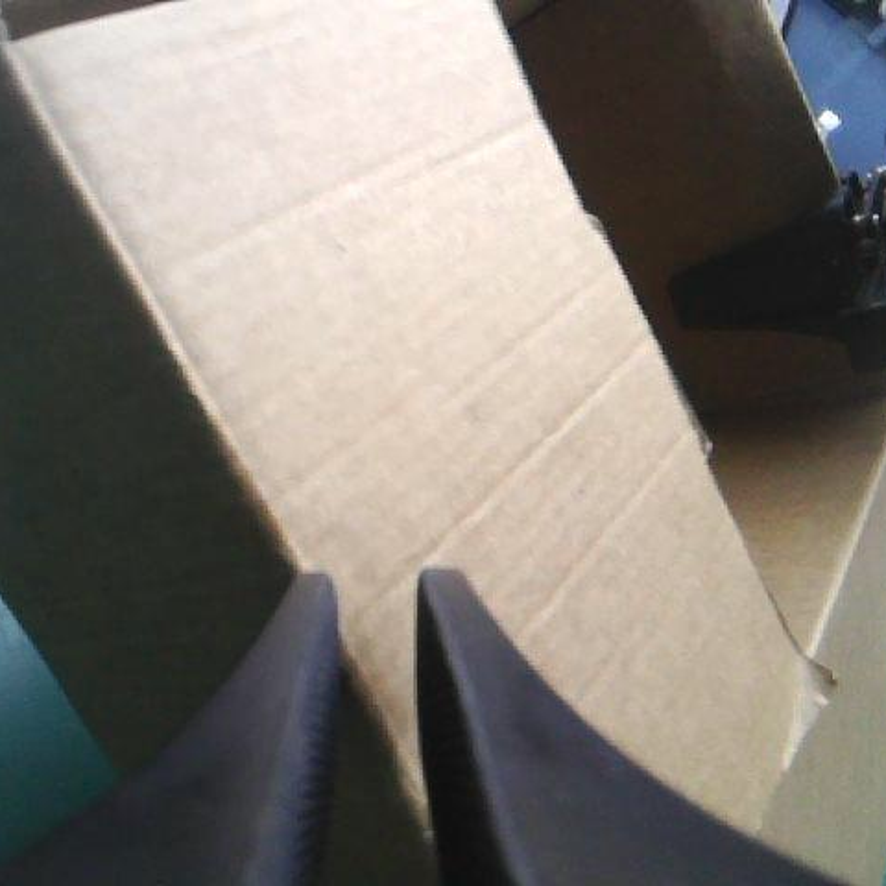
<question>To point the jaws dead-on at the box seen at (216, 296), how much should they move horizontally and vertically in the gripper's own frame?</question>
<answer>The gripper should go 2.3 centimeters to the left and 4.0 centimeters up.</answer>
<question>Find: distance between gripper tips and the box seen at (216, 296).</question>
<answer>Close to 5.1 centimeters.</answer>
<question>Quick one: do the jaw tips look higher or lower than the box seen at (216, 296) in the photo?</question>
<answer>In the photo, the jaw tips appear lower than the box seen at (216, 296).</answer>
